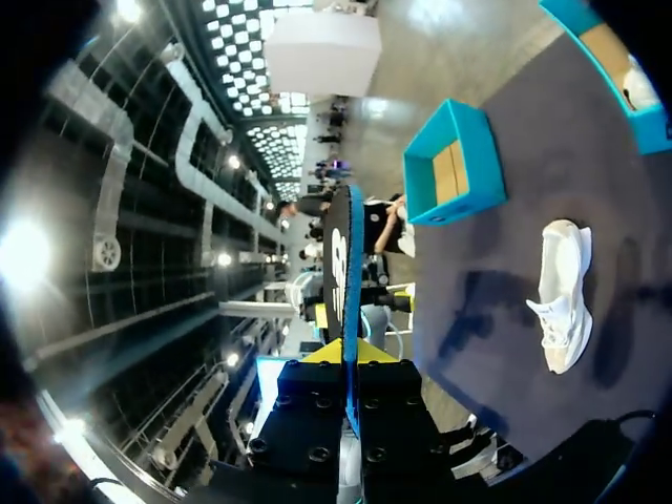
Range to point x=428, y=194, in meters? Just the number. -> 0.81
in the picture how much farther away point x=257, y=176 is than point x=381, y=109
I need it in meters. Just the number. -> 3.67
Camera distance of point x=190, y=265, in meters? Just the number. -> 4.99
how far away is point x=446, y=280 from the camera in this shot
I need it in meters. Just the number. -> 0.76
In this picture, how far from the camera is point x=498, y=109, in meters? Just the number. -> 0.41
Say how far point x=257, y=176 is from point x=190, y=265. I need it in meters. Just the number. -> 4.27
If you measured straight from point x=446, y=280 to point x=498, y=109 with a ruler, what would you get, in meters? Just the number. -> 0.61
